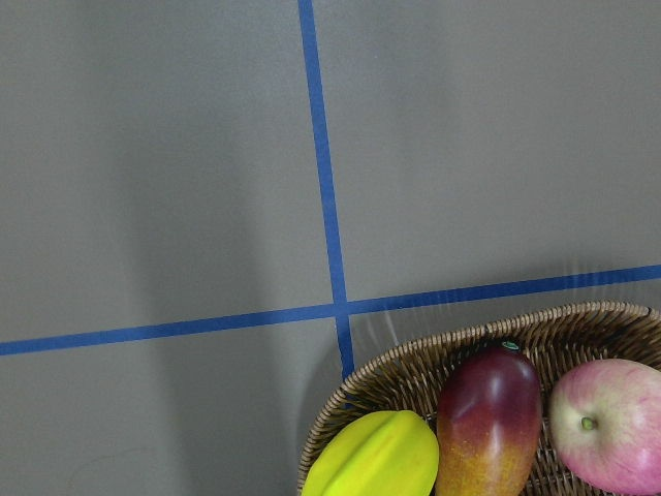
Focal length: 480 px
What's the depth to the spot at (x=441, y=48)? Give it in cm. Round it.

34 centimetres

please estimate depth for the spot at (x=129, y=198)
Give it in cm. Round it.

35 centimetres

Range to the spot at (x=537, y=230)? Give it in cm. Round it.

35 centimetres

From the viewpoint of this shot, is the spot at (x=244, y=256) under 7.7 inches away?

No

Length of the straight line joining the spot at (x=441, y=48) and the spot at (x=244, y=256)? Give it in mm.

207 millimetres

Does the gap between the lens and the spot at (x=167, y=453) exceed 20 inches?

No

